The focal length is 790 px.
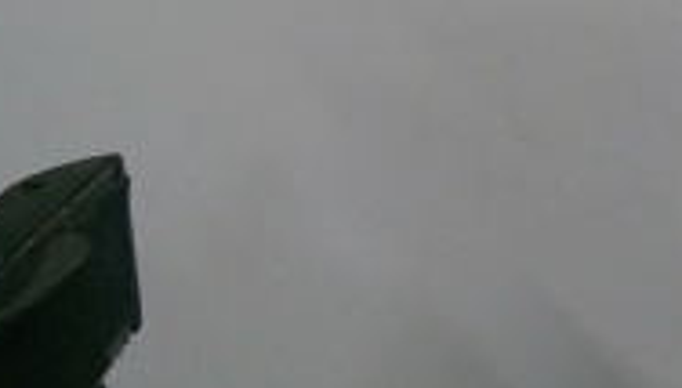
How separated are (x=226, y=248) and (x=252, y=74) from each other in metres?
0.04

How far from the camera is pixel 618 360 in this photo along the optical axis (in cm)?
13.6

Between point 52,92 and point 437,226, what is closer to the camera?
point 437,226

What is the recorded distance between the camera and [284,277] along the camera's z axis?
15.2 centimetres

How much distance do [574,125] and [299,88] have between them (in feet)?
0.20

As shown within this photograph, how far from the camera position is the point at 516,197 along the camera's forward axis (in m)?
0.15

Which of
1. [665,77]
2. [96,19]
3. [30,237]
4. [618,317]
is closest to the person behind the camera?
[30,237]

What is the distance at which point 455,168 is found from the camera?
15.9 centimetres

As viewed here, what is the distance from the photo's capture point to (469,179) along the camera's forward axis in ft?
0.52

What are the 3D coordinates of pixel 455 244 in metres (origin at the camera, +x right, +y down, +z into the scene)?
(0.022, 0.010, 0.151)

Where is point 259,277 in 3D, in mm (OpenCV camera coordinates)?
(-15, 15, 152)

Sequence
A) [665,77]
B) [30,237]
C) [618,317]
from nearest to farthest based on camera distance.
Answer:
[30,237], [618,317], [665,77]

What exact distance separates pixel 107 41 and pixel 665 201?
12.9 centimetres

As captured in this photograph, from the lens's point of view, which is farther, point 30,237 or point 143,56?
point 143,56

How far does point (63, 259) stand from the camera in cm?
7.9

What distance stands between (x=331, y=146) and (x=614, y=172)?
0.190ft

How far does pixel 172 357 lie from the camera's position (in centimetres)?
14.6

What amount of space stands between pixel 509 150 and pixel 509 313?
1.40 inches

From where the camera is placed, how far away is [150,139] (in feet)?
0.56

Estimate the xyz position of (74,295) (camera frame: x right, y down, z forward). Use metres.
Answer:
(-0.025, 0.010, 0.080)

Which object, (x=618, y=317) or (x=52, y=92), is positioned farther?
(x=52, y=92)

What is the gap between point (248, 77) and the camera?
177 millimetres

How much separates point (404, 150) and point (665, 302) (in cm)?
5.9
